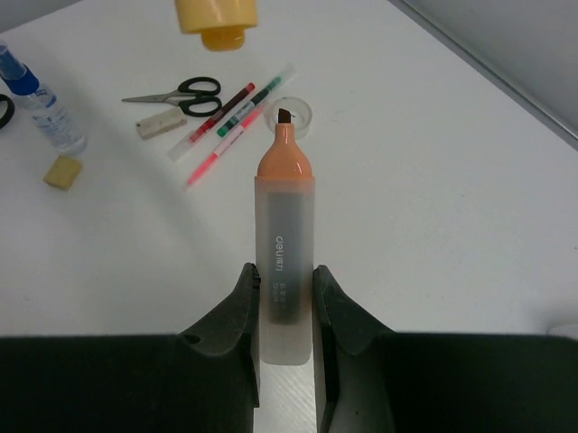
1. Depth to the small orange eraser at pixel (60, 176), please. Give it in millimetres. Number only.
361
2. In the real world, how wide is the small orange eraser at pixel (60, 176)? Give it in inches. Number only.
1.0
